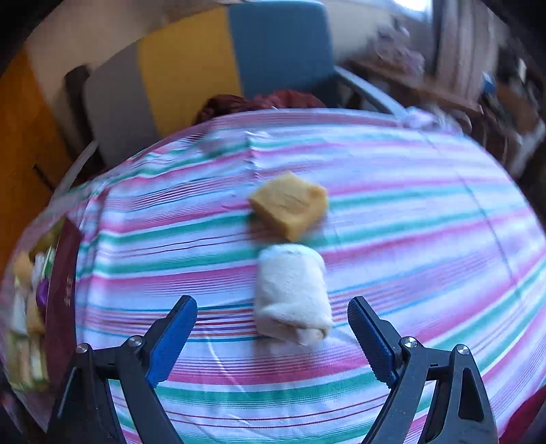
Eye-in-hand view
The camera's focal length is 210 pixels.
Relative to the white cloth seen at <292, 310>, the dark red cloth seen at <224, 103> in camera depth is farther.
Pushing the yellow sponge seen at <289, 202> to the dark red cloth seen at <224, 103> moves it, in depth from the camera, farther
Along the image's vertical axis, the dark red cloth seen at <224, 103> is displaced from the white cloth seen at <292, 310> in this direction: up.
Vertical direction of the white cloth seen at <292, 310> from the yellow sponge in the frame: down
